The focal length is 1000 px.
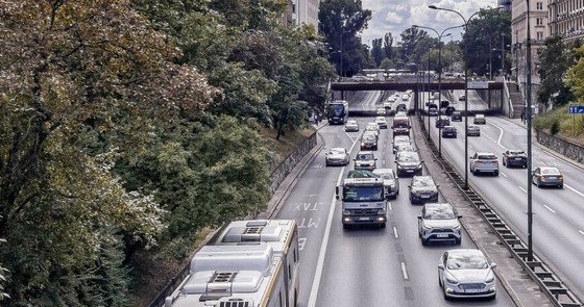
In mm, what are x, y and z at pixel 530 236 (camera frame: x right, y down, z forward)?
(8956, 3181, 37275)

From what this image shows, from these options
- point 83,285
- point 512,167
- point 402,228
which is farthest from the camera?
point 512,167

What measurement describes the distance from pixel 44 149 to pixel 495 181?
4865cm

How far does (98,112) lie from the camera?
2039 centimetres

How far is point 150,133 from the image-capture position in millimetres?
24306

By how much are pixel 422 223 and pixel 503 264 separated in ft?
23.1

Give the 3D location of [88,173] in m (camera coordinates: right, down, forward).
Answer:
(-4.07, 0.38, 21.24)

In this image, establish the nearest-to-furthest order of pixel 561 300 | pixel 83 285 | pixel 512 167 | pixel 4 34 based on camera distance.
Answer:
pixel 4 34, pixel 83 285, pixel 561 300, pixel 512 167

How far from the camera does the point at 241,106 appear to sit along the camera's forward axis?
42.3 m

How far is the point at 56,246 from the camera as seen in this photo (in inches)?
843

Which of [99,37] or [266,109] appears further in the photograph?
[266,109]

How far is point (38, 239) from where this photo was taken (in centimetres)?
2141

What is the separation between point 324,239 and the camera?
46241 millimetres

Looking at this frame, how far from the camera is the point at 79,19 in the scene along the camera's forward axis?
20096mm

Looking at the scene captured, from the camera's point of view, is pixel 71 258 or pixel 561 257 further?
pixel 561 257

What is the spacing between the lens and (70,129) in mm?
20139

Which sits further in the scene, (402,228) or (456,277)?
(402,228)

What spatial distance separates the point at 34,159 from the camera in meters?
20.8

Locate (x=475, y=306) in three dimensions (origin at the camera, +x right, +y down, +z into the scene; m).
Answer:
(5.88, 4.95, 32.18)

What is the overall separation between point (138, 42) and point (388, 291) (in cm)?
1750

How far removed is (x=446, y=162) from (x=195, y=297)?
5369 cm

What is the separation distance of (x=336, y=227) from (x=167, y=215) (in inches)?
733

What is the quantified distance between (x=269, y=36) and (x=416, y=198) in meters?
13.0
